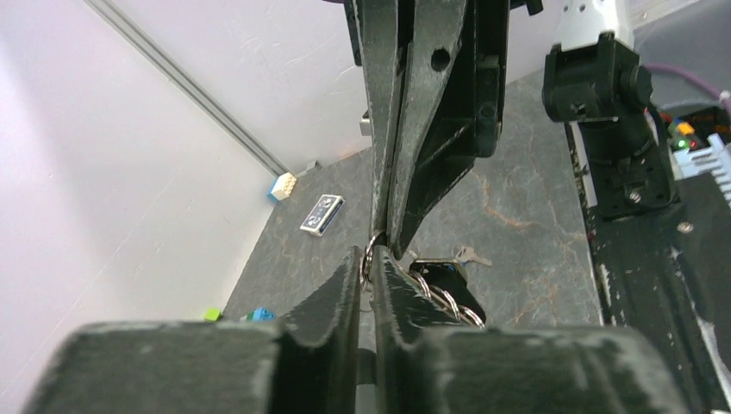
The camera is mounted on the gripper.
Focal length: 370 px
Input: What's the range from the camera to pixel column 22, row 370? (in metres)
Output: About 0.553 metres.
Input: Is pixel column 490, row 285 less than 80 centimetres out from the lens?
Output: yes
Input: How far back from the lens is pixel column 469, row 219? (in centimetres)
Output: Approximately 52.4 centimetres.
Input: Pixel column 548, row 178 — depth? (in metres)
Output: I'd say 0.482 metres.
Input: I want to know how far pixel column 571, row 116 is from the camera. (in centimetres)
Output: I'd estimate 37.8 centimetres.
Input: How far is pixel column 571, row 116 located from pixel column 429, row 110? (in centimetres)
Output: About 29.8 centimetres.
